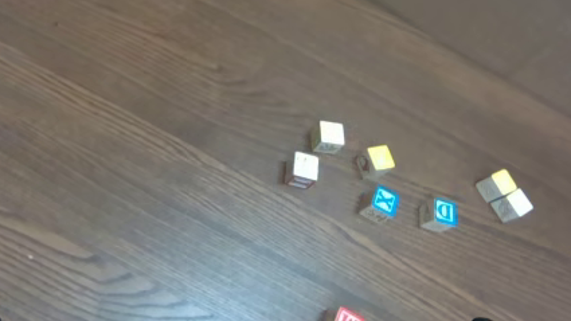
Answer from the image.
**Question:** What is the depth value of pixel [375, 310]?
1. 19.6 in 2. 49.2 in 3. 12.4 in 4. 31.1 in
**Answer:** 1. 19.6 in

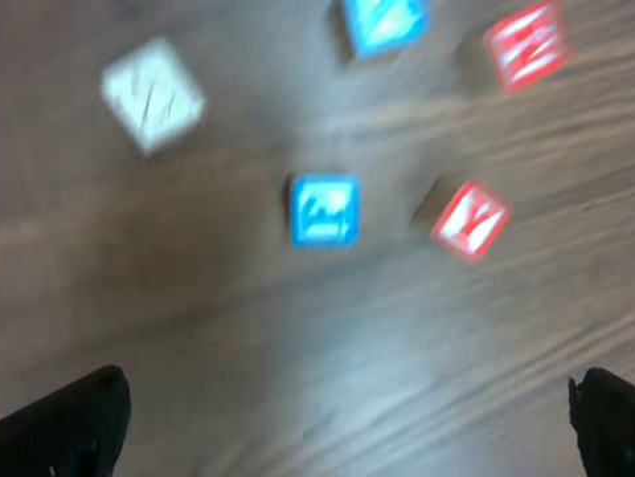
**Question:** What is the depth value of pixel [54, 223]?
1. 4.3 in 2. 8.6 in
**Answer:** 2. 8.6 in

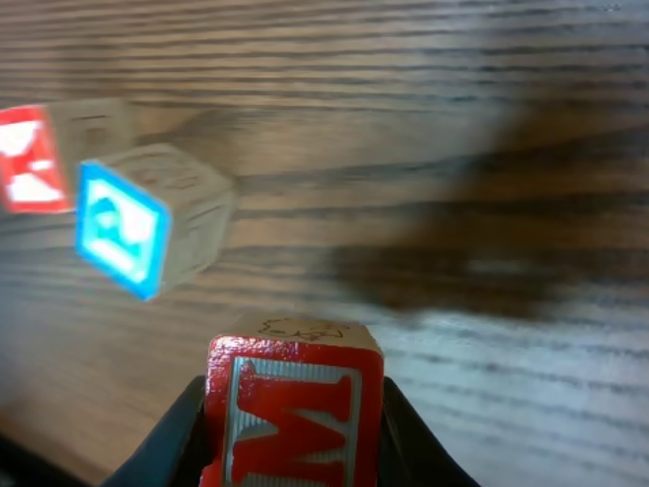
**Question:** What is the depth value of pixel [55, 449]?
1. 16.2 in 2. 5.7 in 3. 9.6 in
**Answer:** 3. 9.6 in

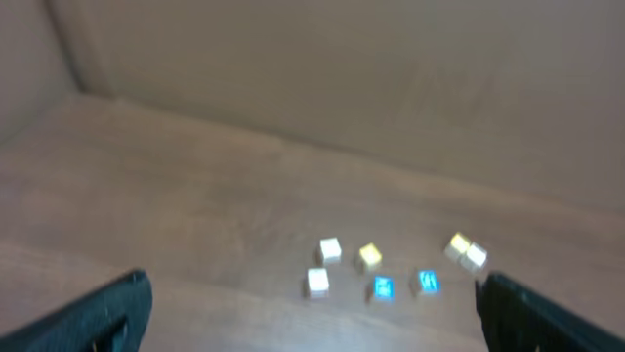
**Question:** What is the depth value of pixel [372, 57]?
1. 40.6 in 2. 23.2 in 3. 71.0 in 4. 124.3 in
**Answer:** 2. 23.2 in

